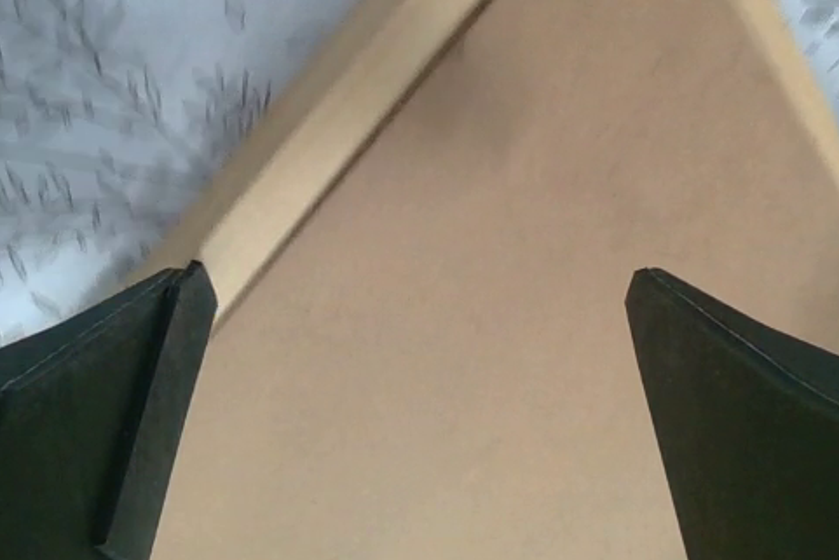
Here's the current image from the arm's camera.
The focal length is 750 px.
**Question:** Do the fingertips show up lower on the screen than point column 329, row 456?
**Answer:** no

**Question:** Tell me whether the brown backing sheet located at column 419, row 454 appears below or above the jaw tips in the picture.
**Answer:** below

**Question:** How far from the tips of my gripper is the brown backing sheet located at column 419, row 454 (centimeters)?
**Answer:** 9.2cm

